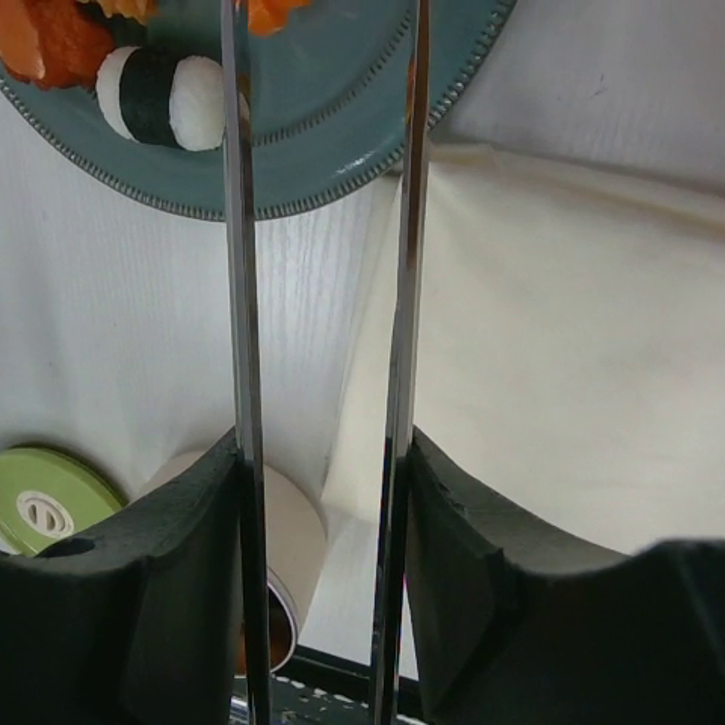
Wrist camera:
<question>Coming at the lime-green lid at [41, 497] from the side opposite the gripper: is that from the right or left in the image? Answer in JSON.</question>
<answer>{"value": "left"}</answer>
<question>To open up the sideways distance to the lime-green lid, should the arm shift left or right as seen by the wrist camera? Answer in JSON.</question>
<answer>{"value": "right"}</answer>
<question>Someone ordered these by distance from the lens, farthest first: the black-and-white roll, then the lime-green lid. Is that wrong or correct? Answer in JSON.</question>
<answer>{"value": "wrong"}</answer>
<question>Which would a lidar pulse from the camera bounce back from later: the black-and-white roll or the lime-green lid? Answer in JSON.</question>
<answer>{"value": "the lime-green lid"}</answer>
